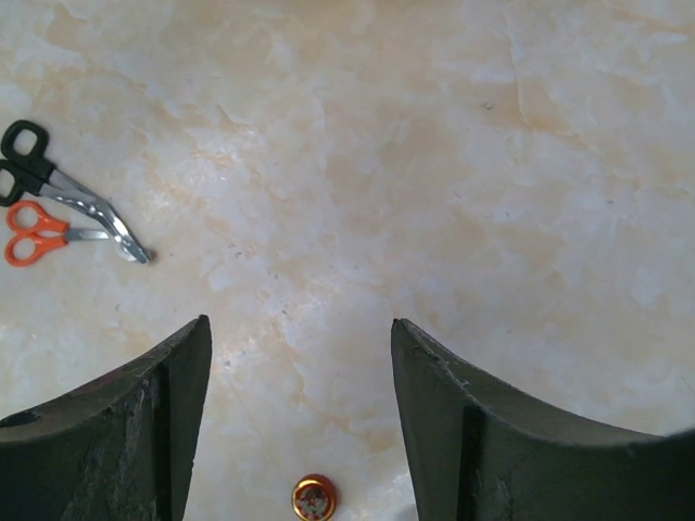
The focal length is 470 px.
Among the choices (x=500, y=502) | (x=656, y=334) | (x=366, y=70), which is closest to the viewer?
(x=500, y=502)

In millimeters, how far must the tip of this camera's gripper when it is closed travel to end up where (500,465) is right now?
88

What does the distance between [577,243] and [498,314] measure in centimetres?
5.8

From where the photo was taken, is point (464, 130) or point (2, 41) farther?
point (2, 41)

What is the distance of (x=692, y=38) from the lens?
0.902 ft

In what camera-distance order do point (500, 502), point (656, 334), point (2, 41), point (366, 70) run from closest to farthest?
1. point (500, 502)
2. point (656, 334)
3. point (366, 70)
4. point (2, 41)

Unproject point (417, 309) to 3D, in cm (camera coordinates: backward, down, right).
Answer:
(-27.5, 2.9, 4.0)

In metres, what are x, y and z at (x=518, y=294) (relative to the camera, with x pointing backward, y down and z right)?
(-0.271, 0.019, 0.095)

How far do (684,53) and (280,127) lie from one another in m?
0.233

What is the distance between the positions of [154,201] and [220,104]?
7.7 centimetres

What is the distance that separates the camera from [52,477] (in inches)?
2.10

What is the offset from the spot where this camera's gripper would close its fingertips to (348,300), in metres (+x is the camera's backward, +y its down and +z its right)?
(-0.132, 0.002, 0.015)

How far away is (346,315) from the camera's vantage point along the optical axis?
0.916 feet

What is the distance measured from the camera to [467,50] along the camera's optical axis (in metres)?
0.287

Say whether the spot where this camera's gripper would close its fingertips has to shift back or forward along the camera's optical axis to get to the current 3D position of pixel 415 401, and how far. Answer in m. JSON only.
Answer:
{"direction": "back", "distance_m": 0.030}

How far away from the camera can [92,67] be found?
0.314 m

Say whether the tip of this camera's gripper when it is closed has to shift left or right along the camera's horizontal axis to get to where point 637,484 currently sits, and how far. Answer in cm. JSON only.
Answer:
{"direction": "right", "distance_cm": 4.3}

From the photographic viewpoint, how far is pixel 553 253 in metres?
0.271

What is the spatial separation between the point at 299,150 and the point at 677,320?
231mm

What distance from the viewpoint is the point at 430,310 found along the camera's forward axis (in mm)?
275

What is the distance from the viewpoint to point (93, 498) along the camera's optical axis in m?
0.064

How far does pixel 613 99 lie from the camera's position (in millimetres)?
276

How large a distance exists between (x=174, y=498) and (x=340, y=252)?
19.2 cm

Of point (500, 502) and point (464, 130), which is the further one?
point (464, 130)

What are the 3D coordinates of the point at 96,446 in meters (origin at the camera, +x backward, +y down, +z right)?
(-0.065, 0.027, -0.036)

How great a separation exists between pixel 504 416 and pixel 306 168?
0.768 feet

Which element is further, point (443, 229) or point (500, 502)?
point (443, 229)
